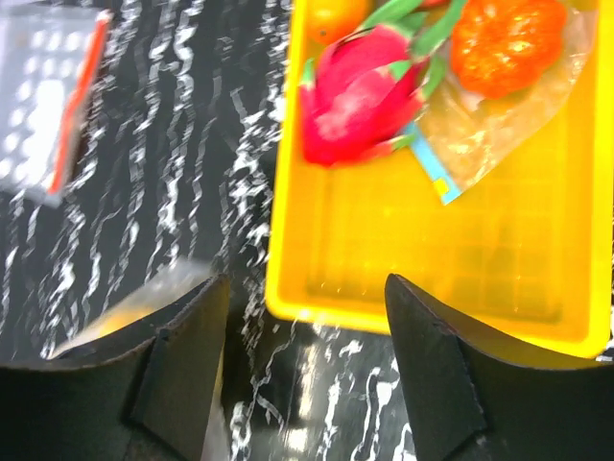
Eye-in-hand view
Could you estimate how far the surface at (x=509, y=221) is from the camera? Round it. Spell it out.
Twelve inches.
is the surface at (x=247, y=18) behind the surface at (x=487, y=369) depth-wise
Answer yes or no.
Yes.
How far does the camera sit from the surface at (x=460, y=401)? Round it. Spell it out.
Three inches.
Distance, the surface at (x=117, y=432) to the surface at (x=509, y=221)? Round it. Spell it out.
Thirteen inches.
